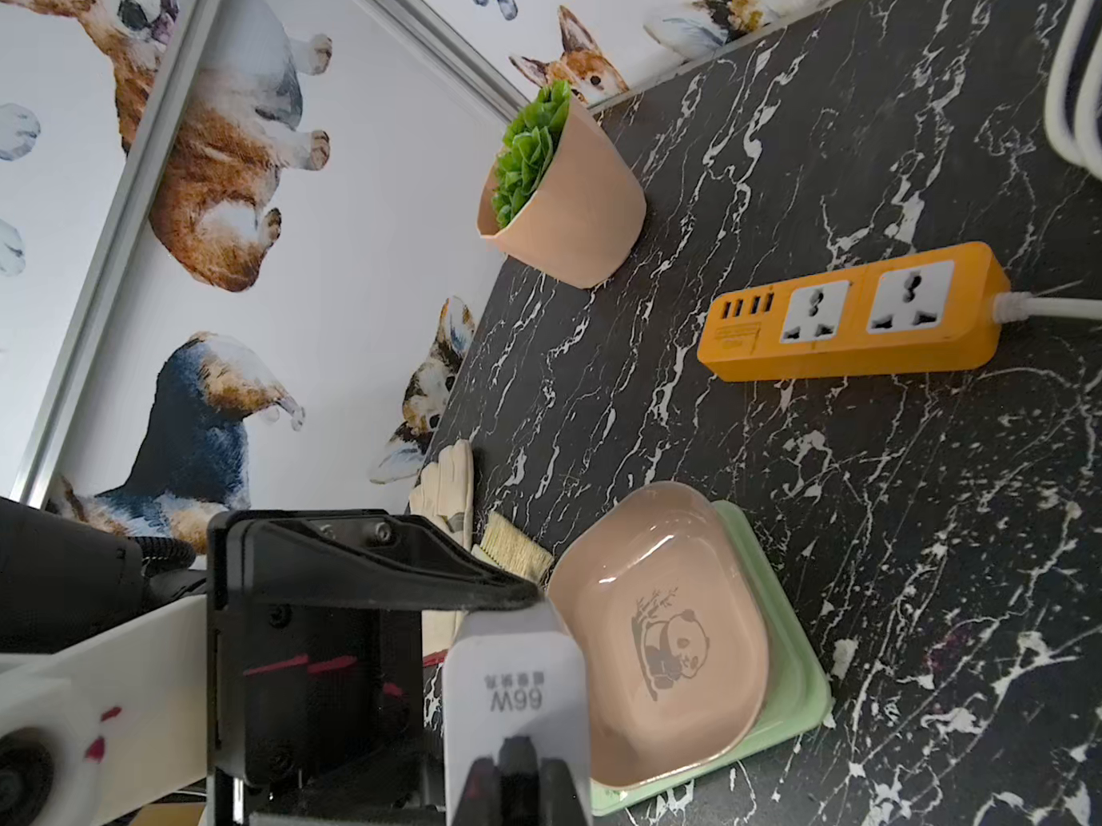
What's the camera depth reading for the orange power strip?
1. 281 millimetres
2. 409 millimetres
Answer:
1
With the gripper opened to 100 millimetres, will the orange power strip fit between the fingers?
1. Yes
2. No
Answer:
1
